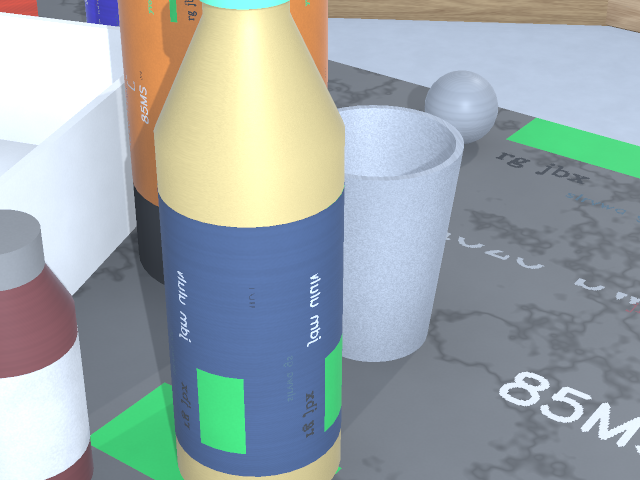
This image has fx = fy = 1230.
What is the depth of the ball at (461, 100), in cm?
65.8
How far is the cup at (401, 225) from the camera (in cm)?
49.9
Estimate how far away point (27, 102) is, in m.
0.654
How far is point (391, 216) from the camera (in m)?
0.456
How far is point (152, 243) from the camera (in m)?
0.544
